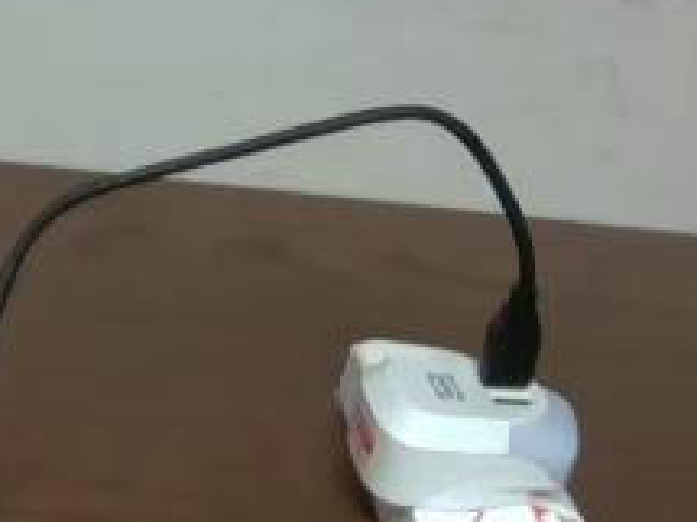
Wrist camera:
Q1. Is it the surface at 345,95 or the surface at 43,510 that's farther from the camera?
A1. the surface at 345,95

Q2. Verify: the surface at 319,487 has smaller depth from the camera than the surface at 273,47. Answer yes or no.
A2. yes

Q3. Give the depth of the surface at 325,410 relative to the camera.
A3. 17.2 in

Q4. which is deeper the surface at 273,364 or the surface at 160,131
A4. the surface at 160,131

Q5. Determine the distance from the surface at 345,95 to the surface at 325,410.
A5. 9.3 in

